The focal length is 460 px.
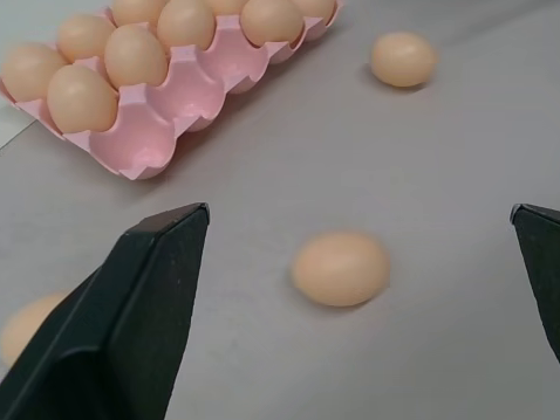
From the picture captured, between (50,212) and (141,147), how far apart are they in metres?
0.064

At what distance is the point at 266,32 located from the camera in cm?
31.3

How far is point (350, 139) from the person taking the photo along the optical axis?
12.03 inches

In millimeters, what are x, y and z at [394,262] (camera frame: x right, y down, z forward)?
(63, 29, 250)

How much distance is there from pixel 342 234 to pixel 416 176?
8.5 centimetres

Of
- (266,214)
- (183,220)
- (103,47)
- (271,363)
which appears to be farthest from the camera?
(103,47)

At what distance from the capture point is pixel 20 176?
29.8 cm

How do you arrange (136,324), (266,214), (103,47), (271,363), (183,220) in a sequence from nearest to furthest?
(136,324)
(183,220)
(271,363)
(266,214)
(103,47)

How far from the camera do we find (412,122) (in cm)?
31.3

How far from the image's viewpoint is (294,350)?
0.740 ft

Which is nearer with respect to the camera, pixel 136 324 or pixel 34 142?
pixel 136 324

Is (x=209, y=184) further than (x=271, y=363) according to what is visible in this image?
Yes

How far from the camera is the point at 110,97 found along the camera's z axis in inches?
11.33

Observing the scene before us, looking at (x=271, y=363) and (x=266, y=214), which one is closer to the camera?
(x=271, y=363)

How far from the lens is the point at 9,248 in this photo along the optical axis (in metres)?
0.267

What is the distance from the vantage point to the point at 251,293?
244 mm

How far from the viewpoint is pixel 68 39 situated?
307 millimetres

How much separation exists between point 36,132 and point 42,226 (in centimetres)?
8.1

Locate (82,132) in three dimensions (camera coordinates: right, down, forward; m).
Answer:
(-0.114, -0.045, 0.274)

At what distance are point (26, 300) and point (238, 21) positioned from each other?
0.222 metres

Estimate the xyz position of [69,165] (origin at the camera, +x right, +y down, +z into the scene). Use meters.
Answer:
(-0.133, -0.029, 0.302)

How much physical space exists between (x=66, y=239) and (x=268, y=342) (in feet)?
0.430
